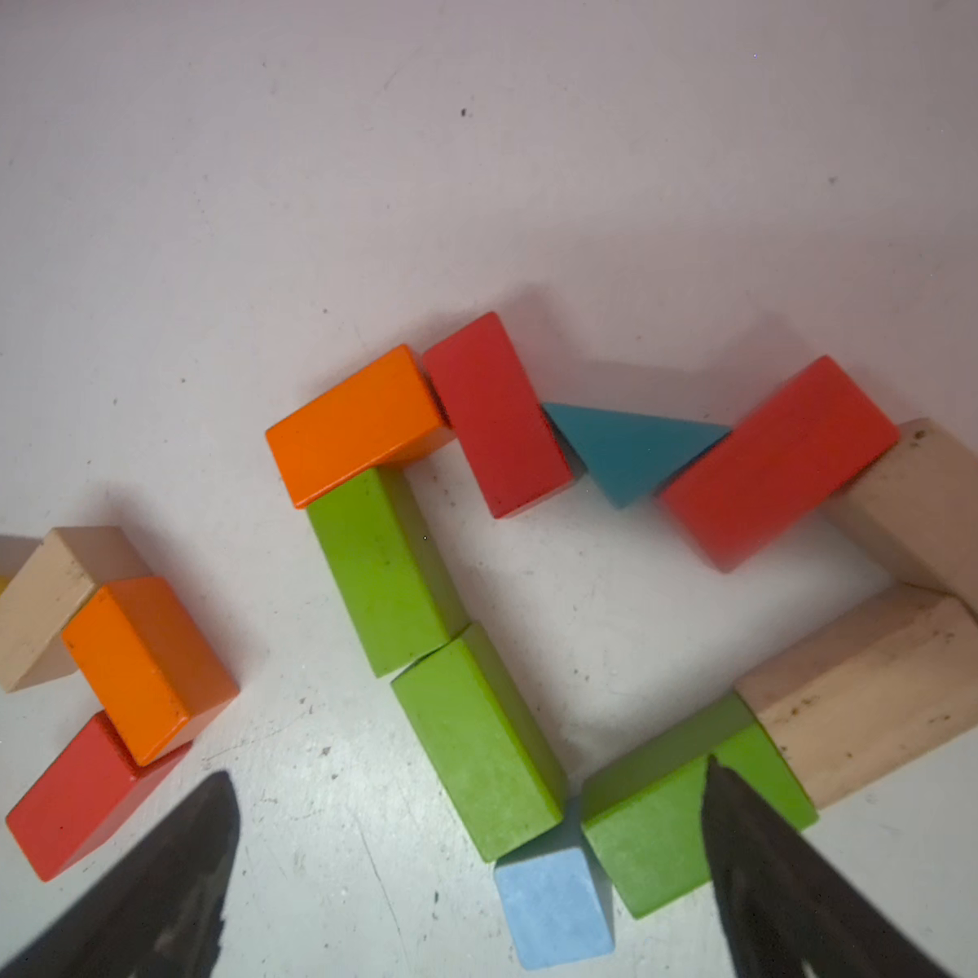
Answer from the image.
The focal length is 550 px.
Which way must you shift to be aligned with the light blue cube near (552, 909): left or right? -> right
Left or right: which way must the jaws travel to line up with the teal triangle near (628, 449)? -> right
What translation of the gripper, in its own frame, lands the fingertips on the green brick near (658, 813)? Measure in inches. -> right by 2.1in / down by 2.7in / forward by 1.8in
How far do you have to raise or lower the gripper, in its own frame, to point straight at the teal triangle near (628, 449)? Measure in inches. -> up by 0.8in
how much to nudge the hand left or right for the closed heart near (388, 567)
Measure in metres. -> left by 0.031m
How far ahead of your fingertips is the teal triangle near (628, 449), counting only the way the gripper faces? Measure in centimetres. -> 9.8cm
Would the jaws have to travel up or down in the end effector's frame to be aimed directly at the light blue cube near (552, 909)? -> down
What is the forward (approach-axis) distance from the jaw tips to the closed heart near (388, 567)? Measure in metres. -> 0.093m
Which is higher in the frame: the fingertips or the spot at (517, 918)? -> the fingertips
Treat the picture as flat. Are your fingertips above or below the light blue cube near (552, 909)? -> above
